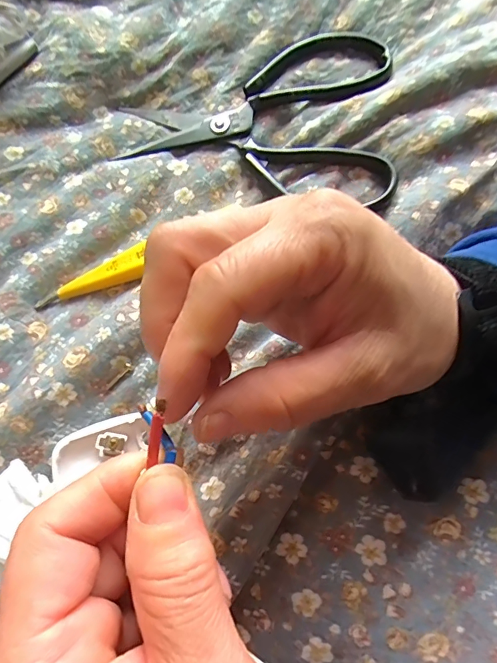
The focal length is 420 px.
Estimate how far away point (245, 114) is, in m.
0.247
